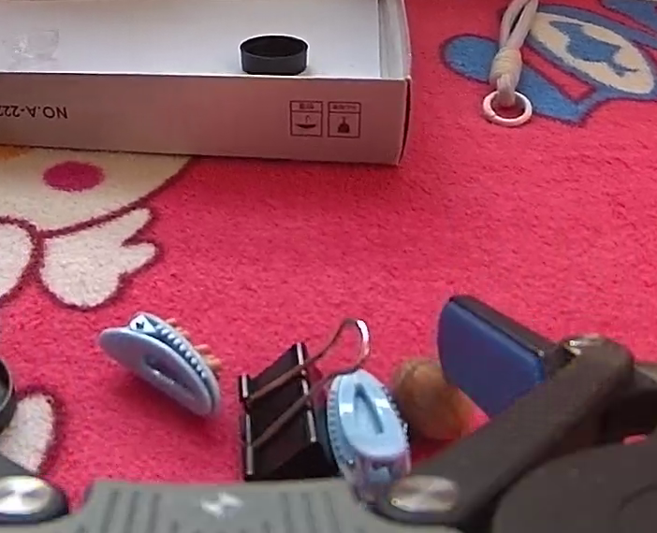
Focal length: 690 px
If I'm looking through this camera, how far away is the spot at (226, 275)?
21.6 centimetres.

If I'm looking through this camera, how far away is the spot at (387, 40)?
35.0 centimetres.

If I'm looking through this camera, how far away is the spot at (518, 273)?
21.7 centimetres.

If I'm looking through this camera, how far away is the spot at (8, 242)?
22.0 centimetres.

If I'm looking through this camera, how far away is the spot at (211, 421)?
17.0 centimetres.

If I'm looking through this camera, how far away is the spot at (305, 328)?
19.9 centimetres.

